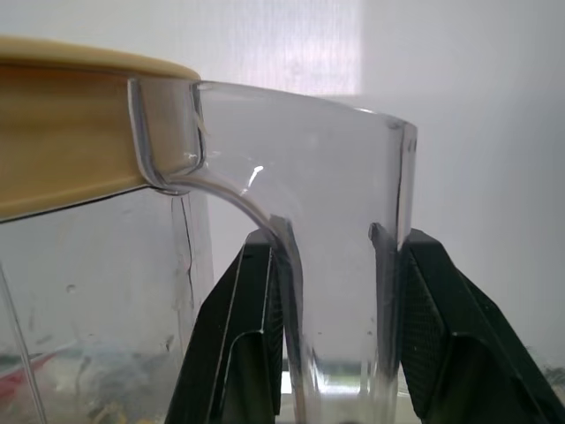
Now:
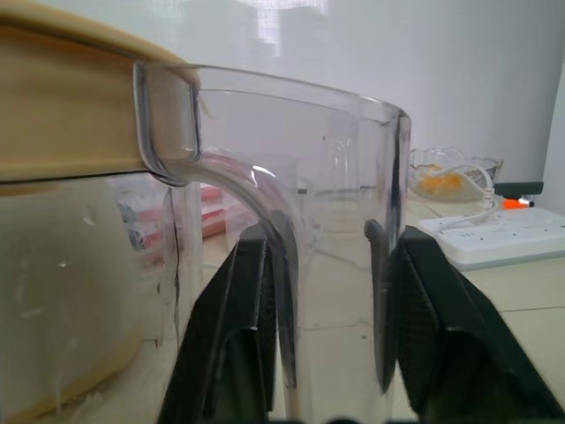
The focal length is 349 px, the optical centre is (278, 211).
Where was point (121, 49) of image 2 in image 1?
on the gripper
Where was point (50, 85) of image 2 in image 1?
moved
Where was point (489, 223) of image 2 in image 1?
out of view
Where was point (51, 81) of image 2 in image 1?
moved
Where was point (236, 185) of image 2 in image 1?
moved
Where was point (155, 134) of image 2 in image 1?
moved
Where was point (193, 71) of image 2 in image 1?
moved
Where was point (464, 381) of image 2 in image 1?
on the gripper
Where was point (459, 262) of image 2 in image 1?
out of view
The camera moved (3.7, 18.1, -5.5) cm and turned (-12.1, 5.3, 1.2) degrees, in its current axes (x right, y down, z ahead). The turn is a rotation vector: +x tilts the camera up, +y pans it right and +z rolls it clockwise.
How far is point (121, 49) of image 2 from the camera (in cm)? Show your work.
Same point in image 1: it moves with the camera, so can't triangulate
Depth ≈ 6.5 cm
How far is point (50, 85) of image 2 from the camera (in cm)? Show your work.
Same point in image 1: it moved, so can't triangulate
Depth ≈ 6.1 cm
